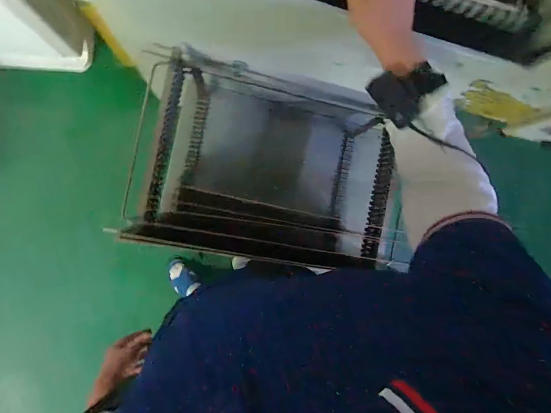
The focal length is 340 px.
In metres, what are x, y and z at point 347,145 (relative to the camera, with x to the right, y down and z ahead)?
(0.213, -0.178, 0.996)

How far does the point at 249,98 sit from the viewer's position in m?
0.978

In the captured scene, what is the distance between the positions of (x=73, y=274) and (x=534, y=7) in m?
1.808

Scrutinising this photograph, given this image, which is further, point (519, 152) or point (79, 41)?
point (79, 41)

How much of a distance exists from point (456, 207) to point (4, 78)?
5.807 ft

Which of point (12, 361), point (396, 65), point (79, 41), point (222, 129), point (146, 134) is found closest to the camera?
point (396, 65)

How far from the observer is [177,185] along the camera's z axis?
3.126ft

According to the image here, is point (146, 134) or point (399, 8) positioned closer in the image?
point (399, 8)

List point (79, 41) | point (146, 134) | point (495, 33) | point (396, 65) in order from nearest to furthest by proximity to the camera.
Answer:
point (396, 65), point (495, 33), point (146, 134), point (79, 41)

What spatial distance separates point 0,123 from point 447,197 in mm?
1795

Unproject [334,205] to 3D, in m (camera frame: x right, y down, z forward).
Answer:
(0.183, -0.003, 1.041)

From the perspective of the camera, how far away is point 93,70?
1416mm

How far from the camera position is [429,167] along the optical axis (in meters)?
0.441

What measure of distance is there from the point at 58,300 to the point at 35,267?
0.178 m

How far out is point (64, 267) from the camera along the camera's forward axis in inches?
62.08

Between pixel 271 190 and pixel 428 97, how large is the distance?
696 mm

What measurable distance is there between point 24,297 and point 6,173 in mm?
536

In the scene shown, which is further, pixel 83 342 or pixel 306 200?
pixel 83 342

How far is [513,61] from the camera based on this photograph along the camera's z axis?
0.599 metres

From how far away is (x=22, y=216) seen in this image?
59.89 inches

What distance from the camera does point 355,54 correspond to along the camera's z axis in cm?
58.8

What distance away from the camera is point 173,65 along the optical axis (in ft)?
2.364

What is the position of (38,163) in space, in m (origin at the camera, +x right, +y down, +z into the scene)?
(-1.035, -0.187, 1.541)
